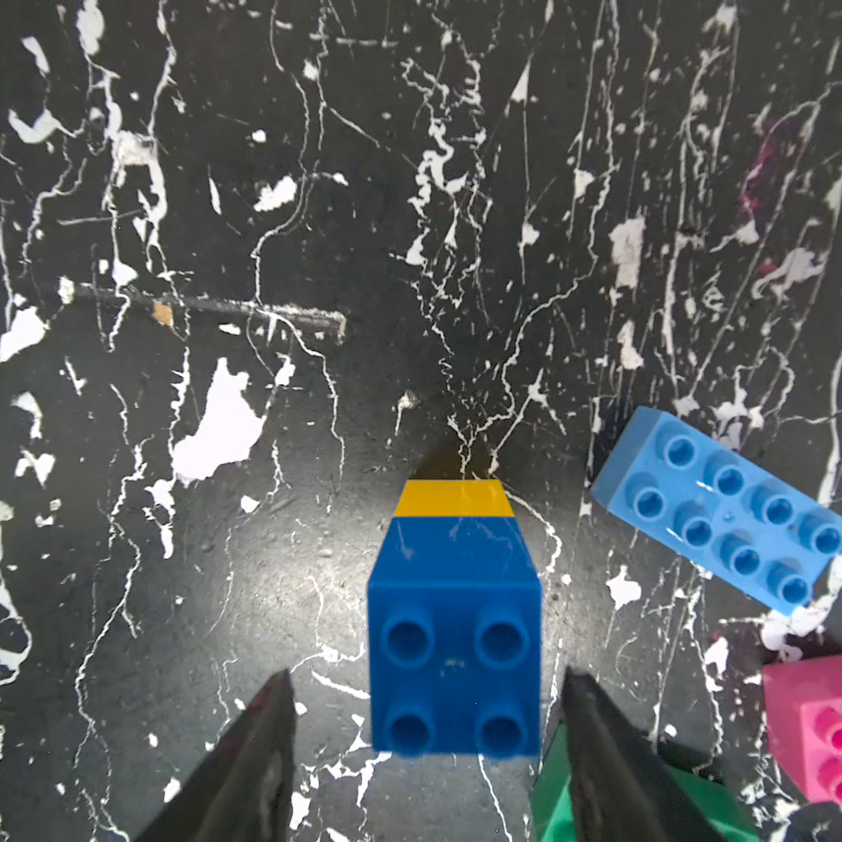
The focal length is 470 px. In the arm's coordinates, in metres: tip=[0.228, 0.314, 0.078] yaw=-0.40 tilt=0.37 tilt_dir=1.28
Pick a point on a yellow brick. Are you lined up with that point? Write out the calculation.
Yellow brick: at (455, 499)
Spot straight below the gripper: (438, 694)
Gap right in the image ≈ 0.003 m
Gap up in the image ≈ 0.027 m
Image right, in the arm's axes = (cos(yaw), sin(yaw)) = (cos(-0.40), sin(-0.40)) = (0.921, -0.389)
Image up, in the arm's axes = (-sin(yaw), cos(yaw)) = (0.389, 0.921)
Move = gap right * image right + gap up * image up = 0.003 * (0.921, -0.389) + 0.027 * (0.389, 0.921) = (0.013, 0.024) m
Goal = tip + move = (0.228, 0.314) + (0.013, 0.024) = (0.241, 0.338) m
Distance to move = sqrt(0.013^2 + 0.024^2) = 0.027 m
Lined up (within 0.02 m)? 0.027 >= 0.02, so no
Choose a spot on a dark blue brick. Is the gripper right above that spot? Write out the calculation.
Dark blue brick: at (455, 642)
Spot straight below the gripper: (438, 694)
Gap right in the image ≈ 0.003 m
Gap up in the image ≈ 0.016 m
Image right, in the arm's axes = (cos(yaw), sin(yaw)) = (cos(-0.40), sin(-0.40)) = (0.921, -0.389)
Image up, in the arm's axes = (-sin(yaw), cos(yaw)) = (0.389, 0.921)
Move = gap right * image right + gap up * image up = 0.003 * (0.921, -0.389) + 0.016 * (0.389, 0.921) = (0.009, 0.014) m
Goal = tip + move = (0.228, 0.314) + (0.009, 0.014) = (0.237, 0.328) m
Distance to move = sqrt(0.009^2 + 0.014^2) = 0.017 m
Lined up (within 0.02 m)? 0.017 < 0.02, so yes
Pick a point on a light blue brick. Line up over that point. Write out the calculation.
Light blue brick: at (720, 508)
Spot straight below the gripper: (438, 694)
Gap right in the image ≈ 0.081 m
Gap up in the image ≈ 0.024 m
Image right, in the arm's axes = (cos(yaw), sin(yaw)) = (cos(-0.40), sin(-0.40)) = (0.921, -0.389)
Image up, in the arm's axes = (-sin(yaw), cos(yaw)) = (0.389, 0.921)
Move = gap right * image right + gap up * image up = 0.081 * (0.921, -0.389) + 0.024 * (0.389, 0.921) = (0.084, -0.009) m
Goal = tip + move = (0.228, 0.314) + (0.084, -0.009) = (0.312, 0.305) m
Distance to move = sqrt(0.084^2 + (-0.009)^2) = 0.084 m
Lined up already (within 0.02 m)? 0.084 >= 0.02, so no
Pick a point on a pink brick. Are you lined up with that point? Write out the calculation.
Pink brick: at (837, 730)
Spot straight below the gripper: (438, 694)
Gap right in the image ≈ 0.117 m
Gap up in the image ≈ -0.037 m
Image right, in the arm's axes = (cos(yaw), sin(yaw)) = (cos(-0.40), sin(-0.40)) = (0.921, -0.389)
Image up, in the arm's axes = (-sin(yaw), cos(yaw)) = (0.389, 0.921)
Move = gap right * image right + gap up * image up = 0.117 * (0.921, -0.389) + (-0.037) * (0.389, 0.921) = (0.093, -0.080) m
Goal = tip + move = (0.228, 0.314) + (0.093, -0.080) = (0.321, 0.234) m
Distance to move = sqrt(0.093^2 + (-0.080)^2) = 0.123 m
Lined up (within 0.02 m)? 0.123 >= 0.02, so no
